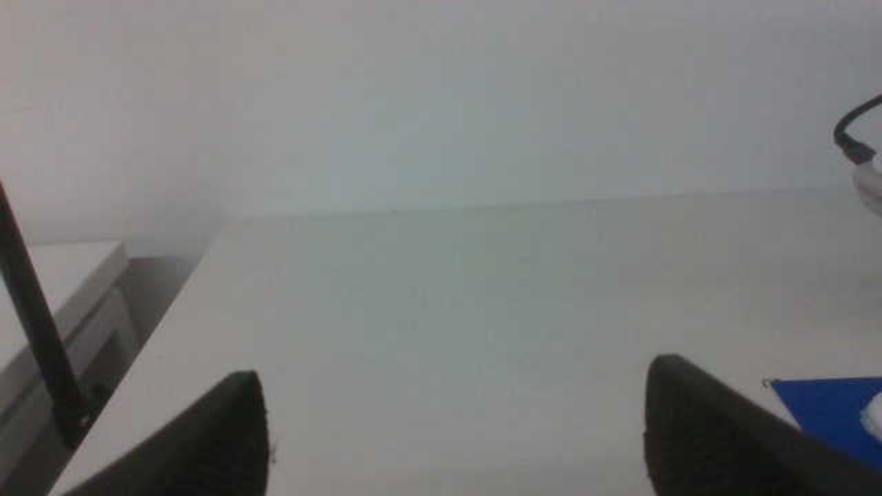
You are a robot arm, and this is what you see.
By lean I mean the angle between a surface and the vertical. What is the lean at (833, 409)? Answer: 88 deg
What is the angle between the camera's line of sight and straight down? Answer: 64 deg
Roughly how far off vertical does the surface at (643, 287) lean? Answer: 90 deg
